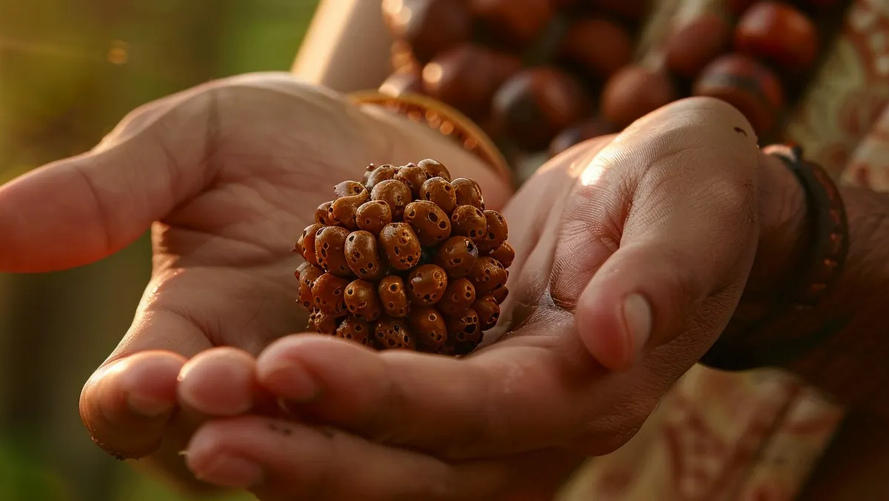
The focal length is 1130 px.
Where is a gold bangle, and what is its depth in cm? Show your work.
Pixel: (441, 124)
Edges: (354, 92), (510, 165)
Apparent size = sqrt((510 - 354)^2 + (165 - 92)^2) = 172 px
Real size ≈ 6.2 cm
Depth = focal length * real size / apparent size = 1130 * 6.2 / 172 = 40.7 cm
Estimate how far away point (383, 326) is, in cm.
25.7
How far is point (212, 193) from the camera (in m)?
0.313
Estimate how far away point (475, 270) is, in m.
0.260
